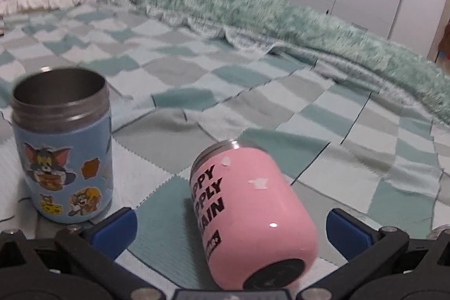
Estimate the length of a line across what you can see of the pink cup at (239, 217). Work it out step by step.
Actual size ≈ 7.6 cm
Edges: (198, 228), (300, 202)
Apparent size = √((300 − 198)² + (228 − 202)²) = 105 px
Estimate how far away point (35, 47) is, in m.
0.54
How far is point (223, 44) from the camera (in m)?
0.84
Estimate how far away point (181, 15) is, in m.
0.99
